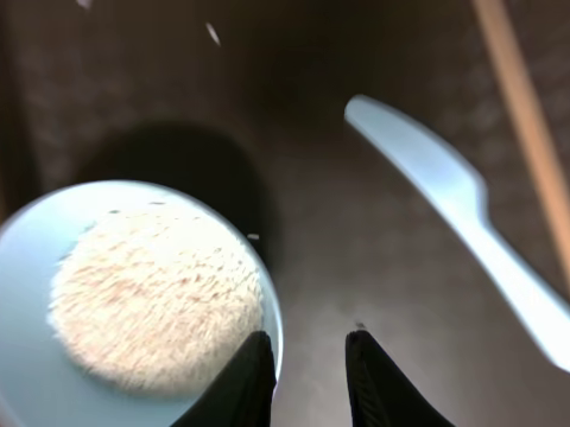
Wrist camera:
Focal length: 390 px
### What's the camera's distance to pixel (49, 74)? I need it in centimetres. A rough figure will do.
19 centimetres.

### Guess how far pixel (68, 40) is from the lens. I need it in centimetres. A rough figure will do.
18 centimetres.

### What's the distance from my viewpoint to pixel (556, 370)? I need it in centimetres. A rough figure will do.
18 centimetres.

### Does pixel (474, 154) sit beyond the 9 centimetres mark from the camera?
Yes.

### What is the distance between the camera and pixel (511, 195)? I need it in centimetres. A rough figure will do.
18 centimetres.

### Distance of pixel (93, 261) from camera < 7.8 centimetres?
No.

